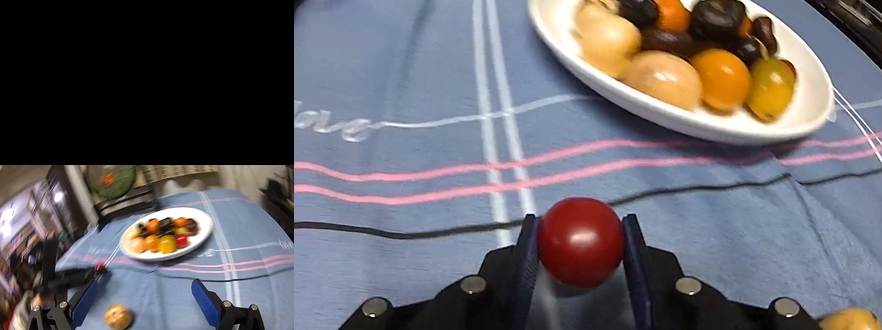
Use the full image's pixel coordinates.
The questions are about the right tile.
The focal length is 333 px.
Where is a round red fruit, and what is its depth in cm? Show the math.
Pixel: (581, 242)
Opposite edges: (537, 243), (623, 243)
Apparent span = 623 - 537 = 86 px
Real span ≈ 2.9 cm
Distance = focal length · real span / apparent span = 333 · 2.9 / 86 = 11.2 cm
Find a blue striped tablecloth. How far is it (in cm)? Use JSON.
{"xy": [362, 228], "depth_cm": 12.6}
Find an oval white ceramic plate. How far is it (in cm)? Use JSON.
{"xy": [679, 115], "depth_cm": 15.7}
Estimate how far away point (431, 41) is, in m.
0.232
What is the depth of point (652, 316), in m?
0.071
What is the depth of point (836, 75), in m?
0.278
